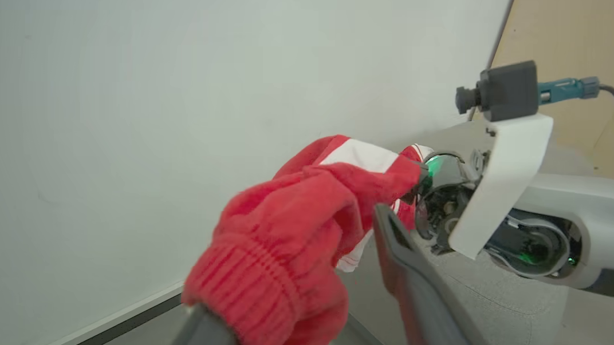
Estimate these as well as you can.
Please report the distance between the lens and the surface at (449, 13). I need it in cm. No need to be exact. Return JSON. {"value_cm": 106}
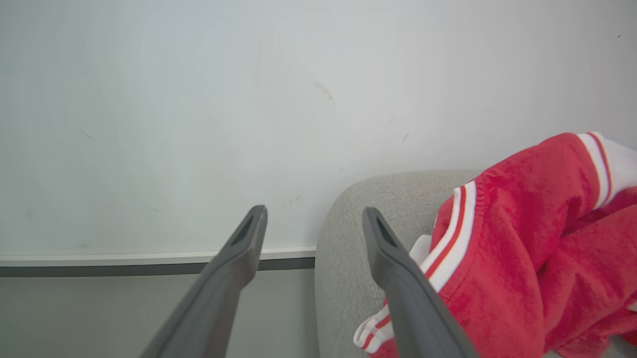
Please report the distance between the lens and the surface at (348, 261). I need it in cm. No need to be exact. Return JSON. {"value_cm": 26}
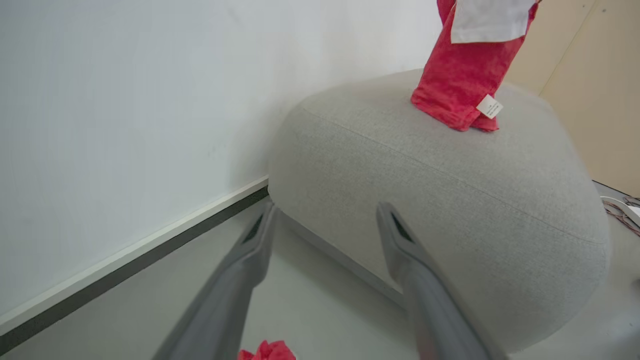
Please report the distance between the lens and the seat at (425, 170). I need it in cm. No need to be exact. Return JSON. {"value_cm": 35}
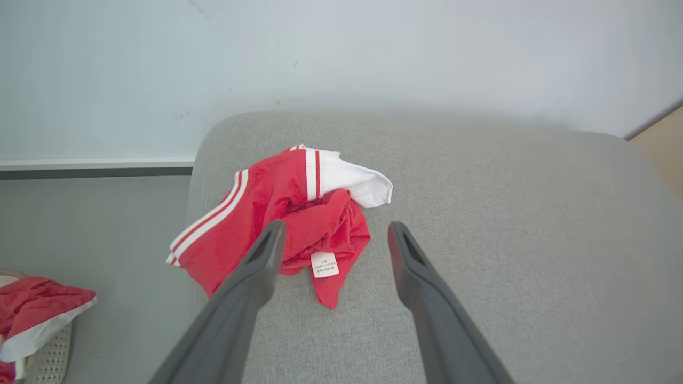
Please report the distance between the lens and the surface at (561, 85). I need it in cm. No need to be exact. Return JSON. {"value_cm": 52}
